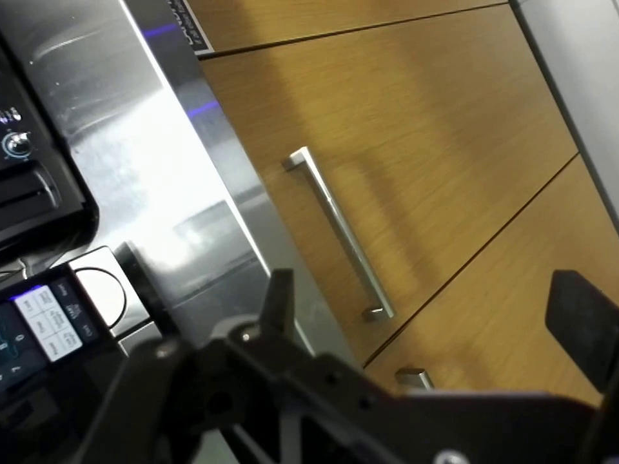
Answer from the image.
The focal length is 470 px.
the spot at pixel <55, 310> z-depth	46.0 cm
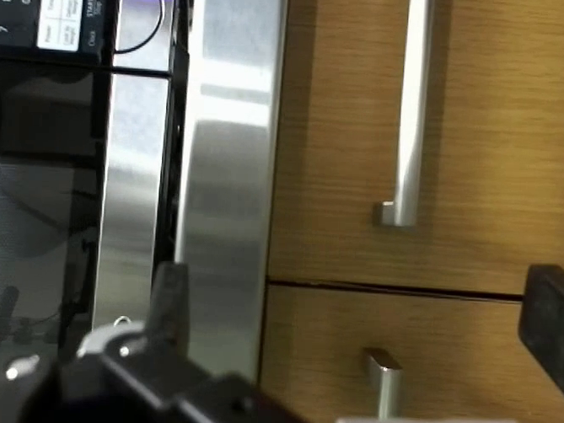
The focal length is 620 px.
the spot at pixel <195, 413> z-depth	8.9 cm
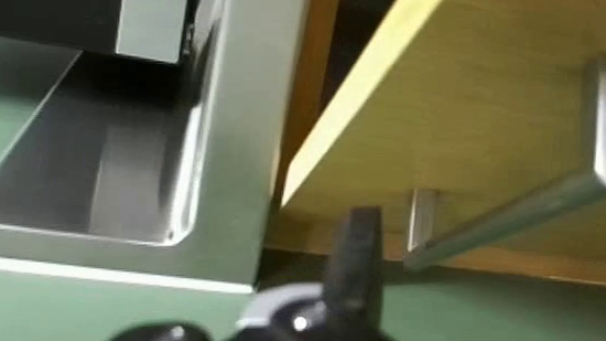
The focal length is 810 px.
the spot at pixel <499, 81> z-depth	21.1 cm
